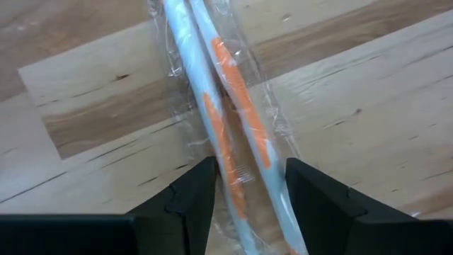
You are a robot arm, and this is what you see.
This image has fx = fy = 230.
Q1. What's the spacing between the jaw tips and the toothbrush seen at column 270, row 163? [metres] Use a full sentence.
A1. The separation between the fingertips and the toothbrush seen at column 270, row 163 measures 0.010 metres.

